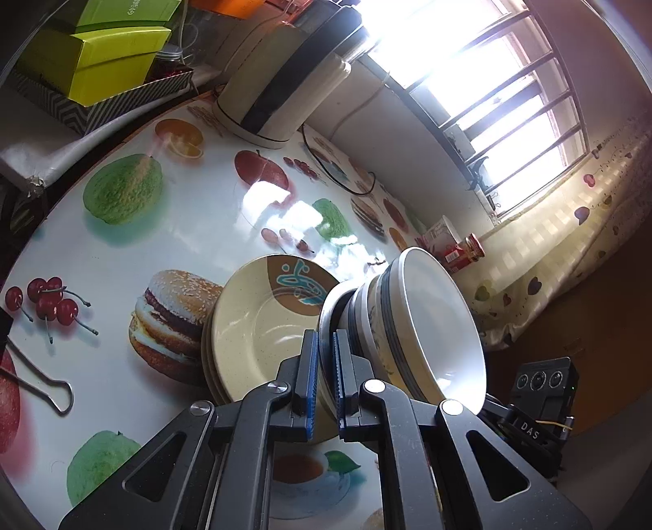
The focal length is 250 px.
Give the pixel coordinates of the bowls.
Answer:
(412,326)

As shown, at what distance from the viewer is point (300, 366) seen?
8.9 centimetres

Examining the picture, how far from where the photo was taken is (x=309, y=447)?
6.63 inches

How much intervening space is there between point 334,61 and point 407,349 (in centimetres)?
33.5

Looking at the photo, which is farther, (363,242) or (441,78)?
(441,78)

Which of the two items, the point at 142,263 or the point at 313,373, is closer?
the point at 313,373

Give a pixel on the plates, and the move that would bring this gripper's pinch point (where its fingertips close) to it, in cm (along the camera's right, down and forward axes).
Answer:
(261, 330), offset (-4.4, 0.6, 4.0)

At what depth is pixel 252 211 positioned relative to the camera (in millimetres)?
256

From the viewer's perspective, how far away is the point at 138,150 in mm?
179

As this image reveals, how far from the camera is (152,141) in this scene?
0.194 m

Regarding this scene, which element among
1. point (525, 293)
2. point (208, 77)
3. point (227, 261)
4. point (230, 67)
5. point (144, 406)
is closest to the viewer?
point (144, 406)

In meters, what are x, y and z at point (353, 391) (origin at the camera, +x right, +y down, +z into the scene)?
(0.010, 0.038, 0.075)

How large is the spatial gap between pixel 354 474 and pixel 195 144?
1.276 ft

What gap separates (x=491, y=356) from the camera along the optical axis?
938 mm

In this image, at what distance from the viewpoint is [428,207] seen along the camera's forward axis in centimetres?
70.6

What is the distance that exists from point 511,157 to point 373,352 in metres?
0.846

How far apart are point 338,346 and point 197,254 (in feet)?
0.487

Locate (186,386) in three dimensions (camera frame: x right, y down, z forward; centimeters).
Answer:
(-9.1, 7.5, 13.6)

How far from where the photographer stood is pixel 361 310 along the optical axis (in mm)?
120
